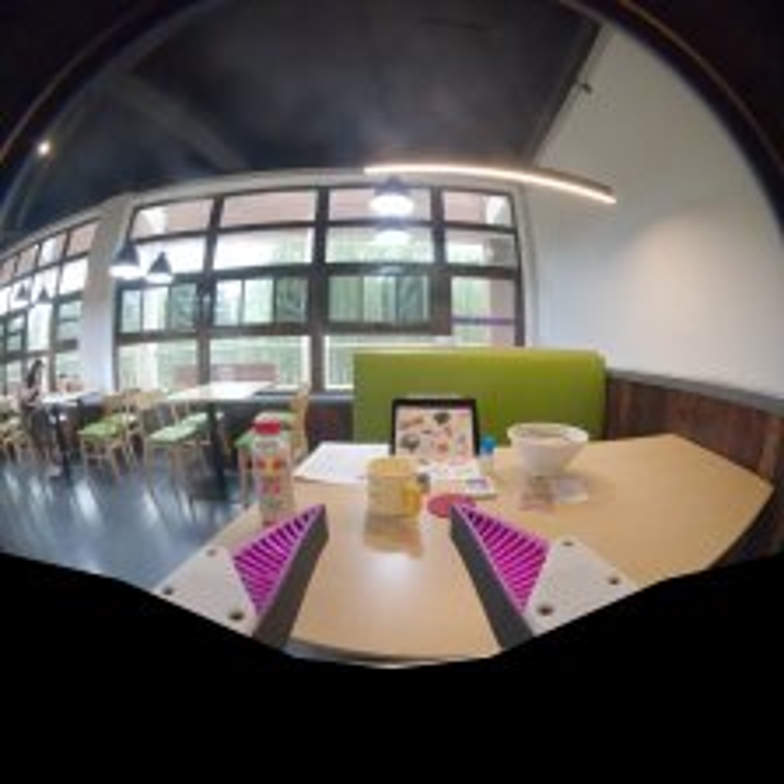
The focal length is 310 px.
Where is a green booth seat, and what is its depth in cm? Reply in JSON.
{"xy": [481, 383], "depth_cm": 132.5}
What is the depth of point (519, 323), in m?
3.110
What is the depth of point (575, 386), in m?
1.280
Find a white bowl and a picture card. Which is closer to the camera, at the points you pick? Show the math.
White bowl: pixel (547, 449), depth ~ 53.6 cm
Picture card: pixel (435, 432), depth ~ 80.6 cm
Compare the depths: 53.6 < 80.6
Closer to the camera: white bowl
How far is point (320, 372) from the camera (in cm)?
307.3
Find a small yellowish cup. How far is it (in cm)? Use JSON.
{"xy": [397, 488], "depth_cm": 46.1}
